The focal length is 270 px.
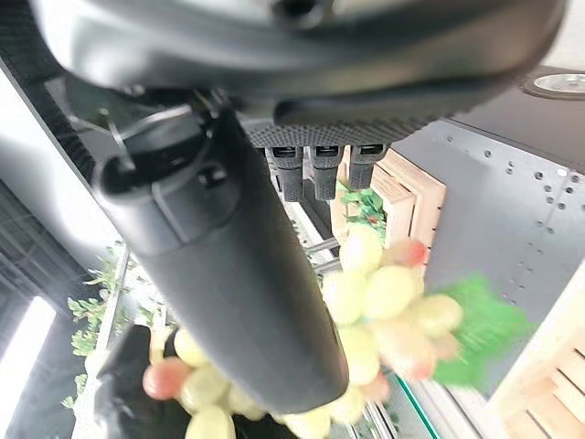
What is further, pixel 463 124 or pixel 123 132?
pixel 463 124

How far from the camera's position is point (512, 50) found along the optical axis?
0.143ft

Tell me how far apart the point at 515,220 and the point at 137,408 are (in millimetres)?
550

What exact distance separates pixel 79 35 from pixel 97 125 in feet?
0.05

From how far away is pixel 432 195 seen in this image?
55.8 centimetres

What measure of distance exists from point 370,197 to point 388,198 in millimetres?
112

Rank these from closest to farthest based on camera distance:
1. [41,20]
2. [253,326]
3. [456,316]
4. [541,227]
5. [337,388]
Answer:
[41,20], [253,326], [337,388], [456,316], [541,227]

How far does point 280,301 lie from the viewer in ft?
0.20

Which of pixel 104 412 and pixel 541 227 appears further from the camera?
pixel 541 227

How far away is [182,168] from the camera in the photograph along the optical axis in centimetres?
4.8

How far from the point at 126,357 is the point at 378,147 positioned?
0.570ft

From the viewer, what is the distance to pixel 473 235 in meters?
0.54

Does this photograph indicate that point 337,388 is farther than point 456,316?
No

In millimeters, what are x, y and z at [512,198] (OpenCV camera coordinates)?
(357, -48, 435)

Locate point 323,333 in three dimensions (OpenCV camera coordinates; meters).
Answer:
(0.009, 0.029, 0.074)

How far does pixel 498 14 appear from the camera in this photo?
1.51 inches

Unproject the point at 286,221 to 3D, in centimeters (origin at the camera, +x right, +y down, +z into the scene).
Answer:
(-0.1, -0.1, 6.5)

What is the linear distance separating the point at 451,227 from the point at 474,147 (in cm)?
18.3

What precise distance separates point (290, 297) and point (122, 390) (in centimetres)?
13.2

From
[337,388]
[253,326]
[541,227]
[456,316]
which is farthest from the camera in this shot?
[541,227]

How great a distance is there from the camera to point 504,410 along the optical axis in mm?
471

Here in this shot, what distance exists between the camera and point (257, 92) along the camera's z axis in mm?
49

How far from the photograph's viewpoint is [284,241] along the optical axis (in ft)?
0.21
